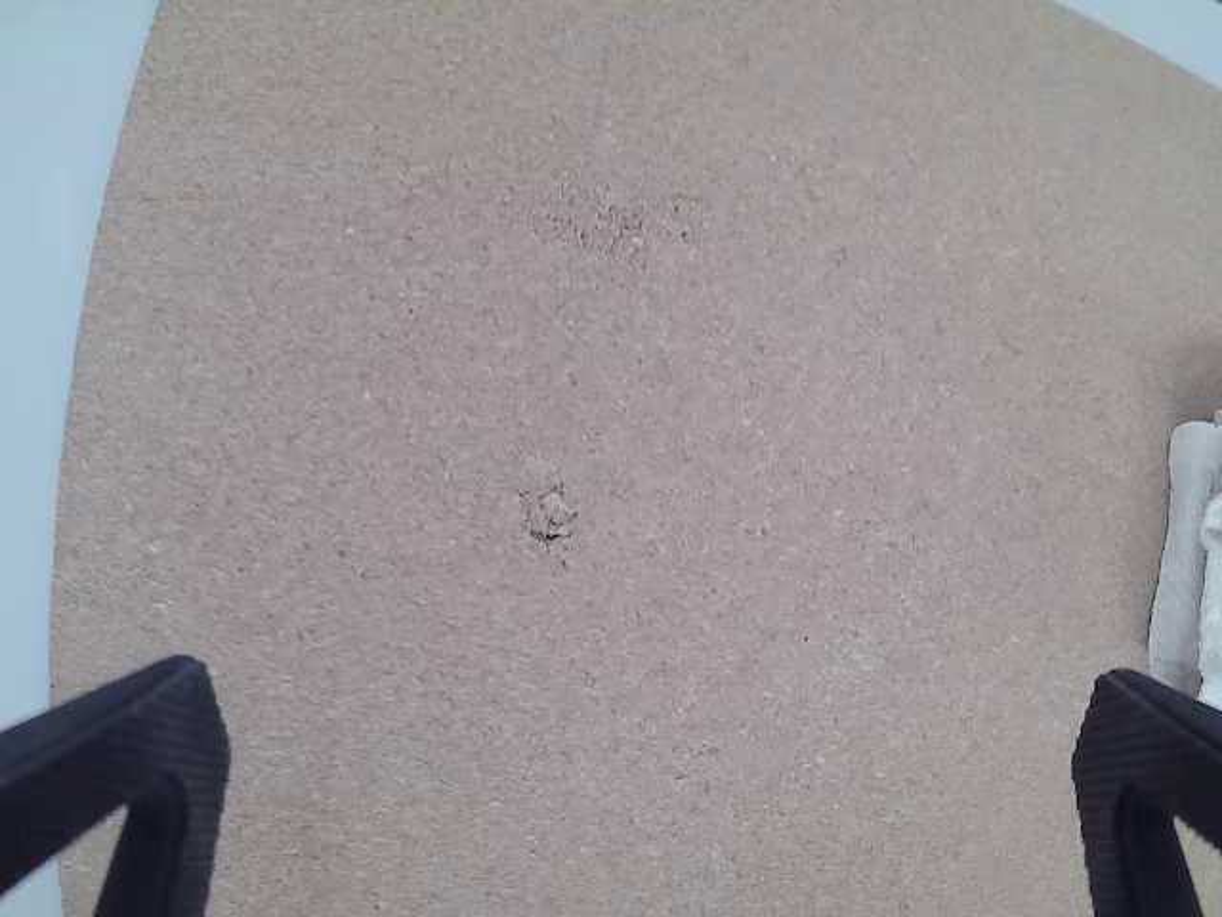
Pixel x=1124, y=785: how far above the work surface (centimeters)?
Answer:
Roughly 17.0 centimeters
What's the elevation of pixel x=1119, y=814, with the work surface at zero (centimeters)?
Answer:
Roughly 16.9 centimeters
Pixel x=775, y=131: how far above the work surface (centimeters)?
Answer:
Roughly 0.0 centimeters
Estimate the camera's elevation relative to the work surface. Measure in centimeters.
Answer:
Roughly 24.1 centimeters
